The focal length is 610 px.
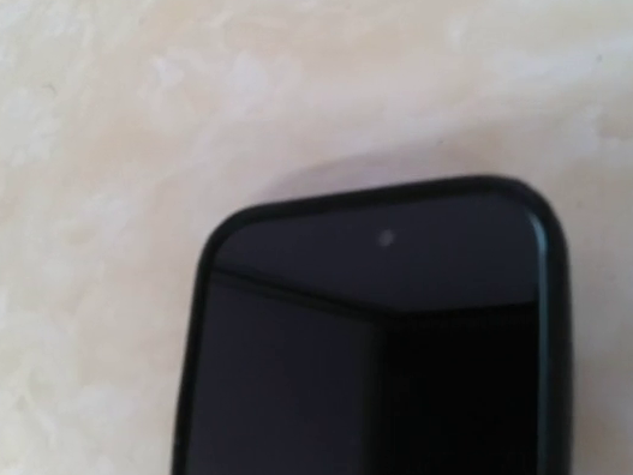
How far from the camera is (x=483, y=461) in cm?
9.4

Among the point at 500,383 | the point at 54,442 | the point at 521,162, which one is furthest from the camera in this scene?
the point at 54,442

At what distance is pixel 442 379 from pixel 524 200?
34 millimetres

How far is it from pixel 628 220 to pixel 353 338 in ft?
0.183

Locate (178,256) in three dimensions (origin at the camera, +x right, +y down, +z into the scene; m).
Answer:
(-0.033, 0.005, 0.145)

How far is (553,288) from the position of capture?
0.098 meters

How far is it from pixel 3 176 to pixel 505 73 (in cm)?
15.2

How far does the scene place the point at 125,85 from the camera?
0.169 meters

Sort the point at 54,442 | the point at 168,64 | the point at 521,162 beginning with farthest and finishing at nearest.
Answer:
the point at 168,64
the point at 54,442
the point at 521,162

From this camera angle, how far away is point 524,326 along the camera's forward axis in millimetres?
97

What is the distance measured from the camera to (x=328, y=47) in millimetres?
145

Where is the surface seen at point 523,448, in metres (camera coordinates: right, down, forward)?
(0.033, 0.034, 0.092)

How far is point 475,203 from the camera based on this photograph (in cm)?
10.6

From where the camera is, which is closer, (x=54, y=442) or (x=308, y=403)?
(x=308, y=403)

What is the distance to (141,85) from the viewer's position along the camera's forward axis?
167 mm

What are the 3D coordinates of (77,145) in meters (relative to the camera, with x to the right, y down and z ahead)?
(-0.070, -0.027, 0.171)

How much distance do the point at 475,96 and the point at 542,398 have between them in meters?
0.065

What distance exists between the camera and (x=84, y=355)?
0.486 feet

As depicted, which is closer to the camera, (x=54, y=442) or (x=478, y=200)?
(x=478, y=200)

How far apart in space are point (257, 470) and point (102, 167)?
9.6 centimetres

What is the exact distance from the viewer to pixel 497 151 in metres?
0.121

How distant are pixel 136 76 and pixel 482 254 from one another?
0.115m
